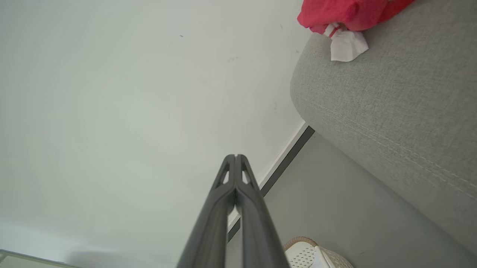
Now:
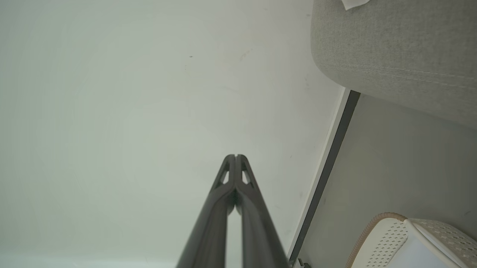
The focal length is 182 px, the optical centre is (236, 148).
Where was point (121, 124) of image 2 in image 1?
[74, 70]
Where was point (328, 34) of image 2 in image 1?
[310, 73]
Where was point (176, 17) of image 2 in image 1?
out of view
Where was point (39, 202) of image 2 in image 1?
out of view
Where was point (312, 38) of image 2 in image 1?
[295, 71]
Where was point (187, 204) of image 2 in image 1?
[118, 182]
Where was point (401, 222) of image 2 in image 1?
[312, 248]
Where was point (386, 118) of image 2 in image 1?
[326, 160]
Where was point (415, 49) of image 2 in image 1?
[368, 110]
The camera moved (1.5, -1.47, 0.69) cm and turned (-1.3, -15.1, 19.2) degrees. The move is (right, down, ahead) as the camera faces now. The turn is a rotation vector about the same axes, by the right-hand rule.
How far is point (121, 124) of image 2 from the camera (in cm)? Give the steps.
Match in image 1: (74, 70)
Lens distortion: too large to triangulate
Depth by eye: about 63.9 cm
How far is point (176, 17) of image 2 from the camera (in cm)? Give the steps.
Match in image 1: out of view, so can't triangulate
Depth by eye: about 51.3 cm
